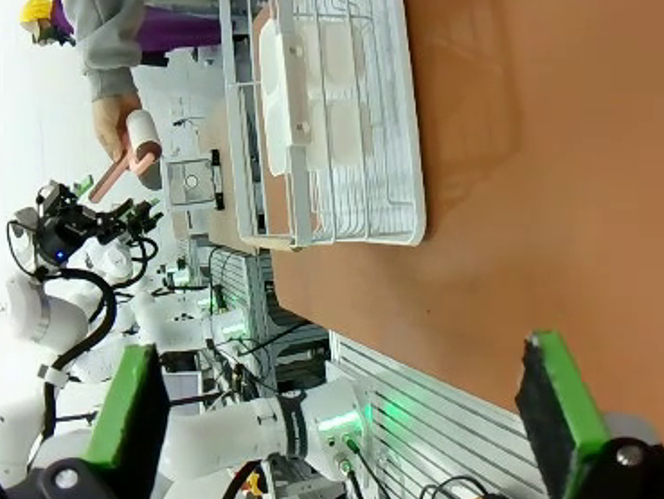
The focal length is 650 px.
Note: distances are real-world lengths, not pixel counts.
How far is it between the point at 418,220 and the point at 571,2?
1.001 ft

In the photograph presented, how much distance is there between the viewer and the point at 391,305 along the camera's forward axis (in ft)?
2.755

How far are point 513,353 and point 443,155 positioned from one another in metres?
0.215

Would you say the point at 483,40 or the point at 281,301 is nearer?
the point at 483,40

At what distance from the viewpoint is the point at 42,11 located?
3551mm

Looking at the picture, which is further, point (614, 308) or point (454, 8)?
point (454, 8)

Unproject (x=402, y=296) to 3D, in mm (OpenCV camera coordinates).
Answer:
(86, 58, 802)

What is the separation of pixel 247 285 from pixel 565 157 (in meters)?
1.939

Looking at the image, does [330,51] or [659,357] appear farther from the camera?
[330,51]

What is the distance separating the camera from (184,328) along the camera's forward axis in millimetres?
2813

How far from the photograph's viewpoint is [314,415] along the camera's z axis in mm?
1163

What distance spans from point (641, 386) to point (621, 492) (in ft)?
1.225

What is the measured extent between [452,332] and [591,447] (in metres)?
0.586

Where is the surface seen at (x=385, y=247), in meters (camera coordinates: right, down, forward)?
(0.069, -0.002, 0.833)

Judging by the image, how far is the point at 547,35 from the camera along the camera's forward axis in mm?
465

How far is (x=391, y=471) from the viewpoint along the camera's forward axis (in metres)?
1.098

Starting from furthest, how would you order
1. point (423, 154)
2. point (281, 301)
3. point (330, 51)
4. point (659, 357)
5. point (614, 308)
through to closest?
point (281, 301) → point (423, 154) → point (330, 51) → point (614, 308) → point (659, 357)

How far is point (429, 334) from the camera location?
74.0cm

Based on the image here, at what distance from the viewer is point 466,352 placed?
0.659 meters

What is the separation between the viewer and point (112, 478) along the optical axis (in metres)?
0.107

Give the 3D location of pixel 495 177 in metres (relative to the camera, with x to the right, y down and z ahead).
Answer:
(0.147, -0.063, 0.569)

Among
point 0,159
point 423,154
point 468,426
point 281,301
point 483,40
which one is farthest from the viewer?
point 0,159

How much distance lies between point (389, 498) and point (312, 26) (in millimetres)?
840
